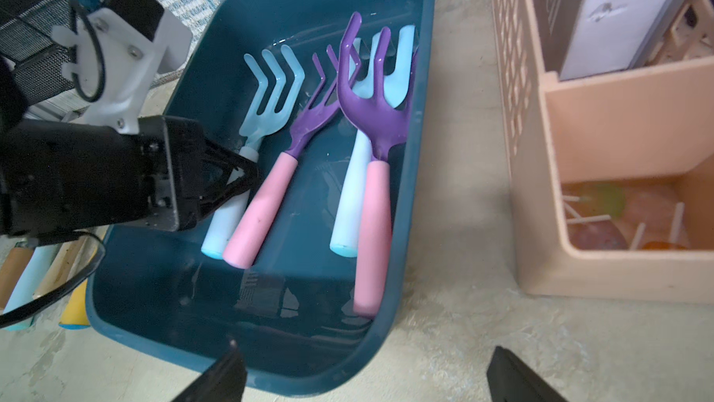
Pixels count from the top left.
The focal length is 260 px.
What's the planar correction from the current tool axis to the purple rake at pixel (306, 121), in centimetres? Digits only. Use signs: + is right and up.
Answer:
(-6.6, +5.2)
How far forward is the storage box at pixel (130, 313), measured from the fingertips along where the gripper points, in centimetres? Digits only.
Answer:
8.6
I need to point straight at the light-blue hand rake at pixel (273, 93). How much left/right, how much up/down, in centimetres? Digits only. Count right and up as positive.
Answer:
(-11.4, +7.4)
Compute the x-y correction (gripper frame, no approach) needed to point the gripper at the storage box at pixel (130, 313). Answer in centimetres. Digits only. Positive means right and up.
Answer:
(-18.3, -6.0)
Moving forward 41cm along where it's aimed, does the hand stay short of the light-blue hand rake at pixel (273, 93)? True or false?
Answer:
false
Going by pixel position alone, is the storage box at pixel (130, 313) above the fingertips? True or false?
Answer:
true
